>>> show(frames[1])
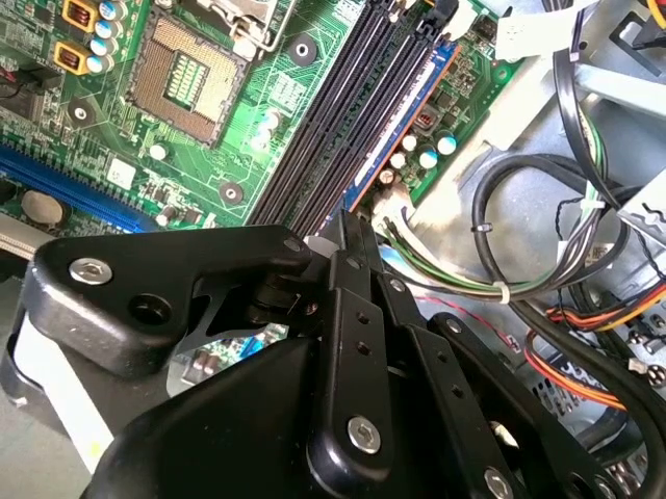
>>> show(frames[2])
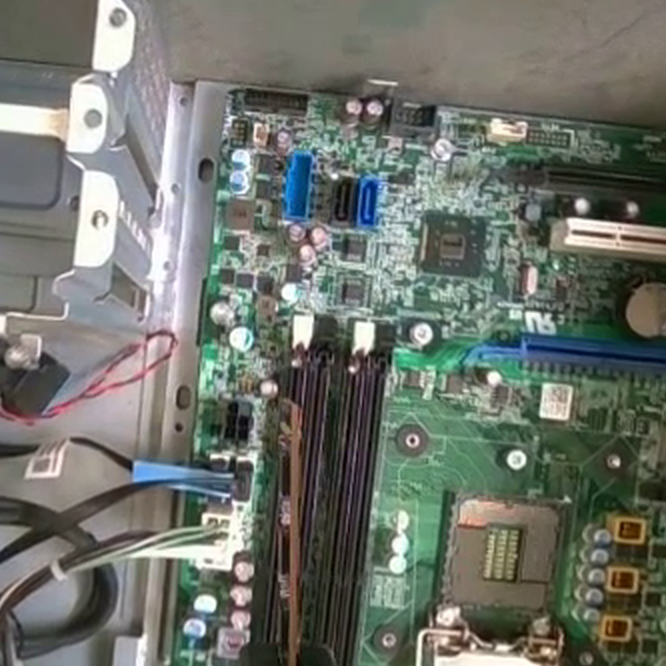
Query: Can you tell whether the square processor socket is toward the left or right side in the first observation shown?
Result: Left.
